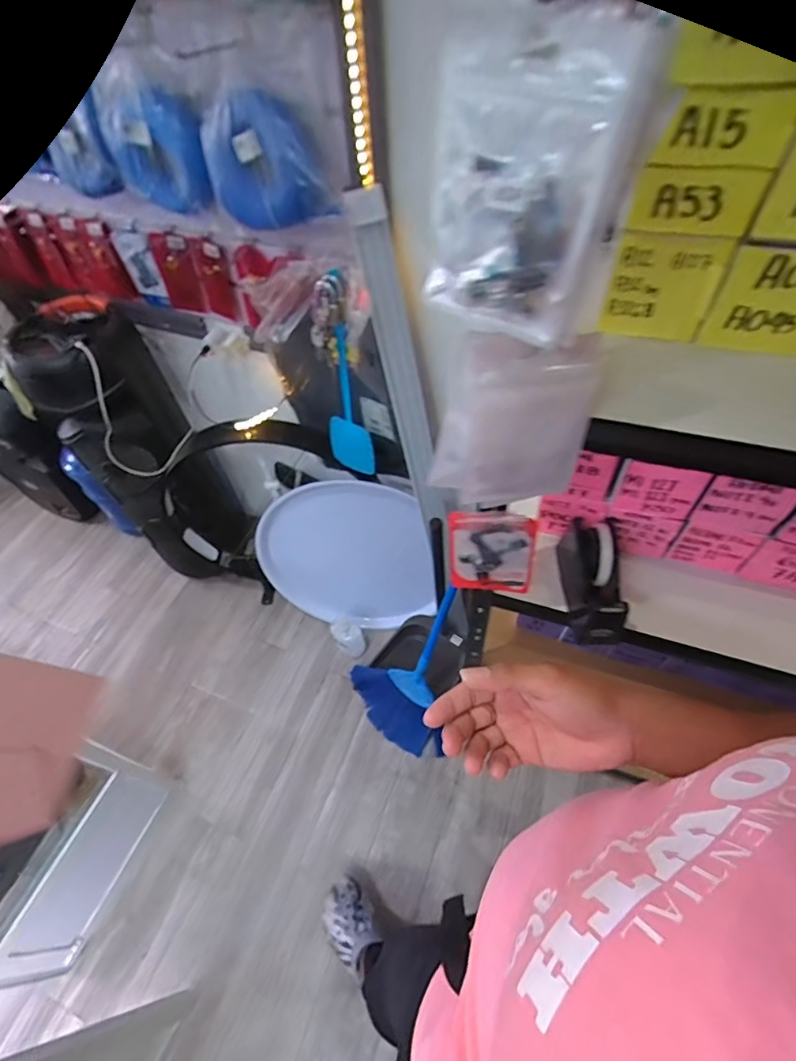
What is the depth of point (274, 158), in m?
0.708
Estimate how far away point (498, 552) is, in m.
0.617
